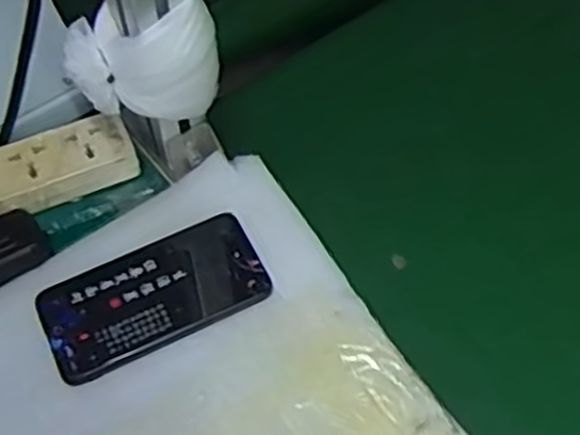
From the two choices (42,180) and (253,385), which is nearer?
(253,385)

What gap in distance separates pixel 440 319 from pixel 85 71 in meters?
0.454

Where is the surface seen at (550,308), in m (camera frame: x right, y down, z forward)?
(0.256, 0.090, 0.776)

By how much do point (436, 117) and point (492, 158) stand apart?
0.065m

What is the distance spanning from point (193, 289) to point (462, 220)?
0.331 meters

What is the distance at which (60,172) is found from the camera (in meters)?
0.600

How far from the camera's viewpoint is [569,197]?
747 mm

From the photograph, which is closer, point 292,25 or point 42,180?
point 42,180

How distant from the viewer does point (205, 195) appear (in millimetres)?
596

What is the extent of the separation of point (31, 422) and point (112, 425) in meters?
0.054

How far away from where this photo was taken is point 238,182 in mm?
600

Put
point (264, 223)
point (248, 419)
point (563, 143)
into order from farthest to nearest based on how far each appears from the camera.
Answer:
point (563, 143) → point (264, 223) → point (248, 419)

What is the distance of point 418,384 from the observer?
525mm

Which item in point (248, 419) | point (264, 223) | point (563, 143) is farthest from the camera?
point (563, 143)

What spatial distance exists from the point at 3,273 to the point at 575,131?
51.1 centimetres

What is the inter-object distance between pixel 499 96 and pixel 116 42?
0.378 meters

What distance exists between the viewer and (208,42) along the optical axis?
1.702 feet

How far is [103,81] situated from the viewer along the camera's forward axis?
0.519m

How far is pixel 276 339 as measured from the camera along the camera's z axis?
1.785 feet

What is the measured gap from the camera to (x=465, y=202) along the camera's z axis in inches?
30.35

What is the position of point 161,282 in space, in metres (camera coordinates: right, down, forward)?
(-0.091, 0.046, 0.556)

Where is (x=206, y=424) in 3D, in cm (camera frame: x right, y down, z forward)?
(-5.5, 13.6, 51.3)

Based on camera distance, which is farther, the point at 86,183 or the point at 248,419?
the point at 86,183
